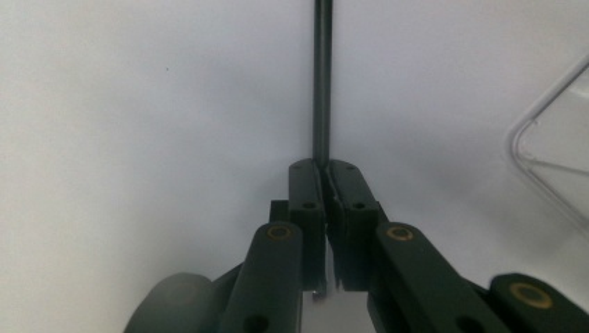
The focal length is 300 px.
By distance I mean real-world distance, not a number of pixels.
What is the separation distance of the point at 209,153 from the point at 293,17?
5.5cm

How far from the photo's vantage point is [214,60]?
0.337 ft

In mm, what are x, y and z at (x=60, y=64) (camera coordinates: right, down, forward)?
(-82, -36, 106)

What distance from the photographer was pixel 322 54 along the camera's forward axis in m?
0.099

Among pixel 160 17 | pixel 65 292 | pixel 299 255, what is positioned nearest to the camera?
pixel 299 255

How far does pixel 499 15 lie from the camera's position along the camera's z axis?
9.5 centimetres

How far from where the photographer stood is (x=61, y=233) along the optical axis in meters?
0.118

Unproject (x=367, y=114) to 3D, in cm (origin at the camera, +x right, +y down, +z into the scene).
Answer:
(2.5, -1.8, 10.3)

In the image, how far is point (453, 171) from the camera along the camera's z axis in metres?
0.105

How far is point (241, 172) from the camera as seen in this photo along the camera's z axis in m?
0.109

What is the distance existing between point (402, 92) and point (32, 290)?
164 millimetres

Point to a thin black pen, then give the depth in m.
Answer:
[321,77], 0.100 m

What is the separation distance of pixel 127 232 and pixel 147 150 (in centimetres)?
3.4

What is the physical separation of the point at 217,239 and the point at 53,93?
3.12 inches

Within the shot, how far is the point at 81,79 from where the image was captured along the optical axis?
0.106 meters

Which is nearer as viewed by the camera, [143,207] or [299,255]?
[299,255]

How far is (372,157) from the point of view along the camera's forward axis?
0.347ft

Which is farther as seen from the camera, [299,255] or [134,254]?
[134,254]
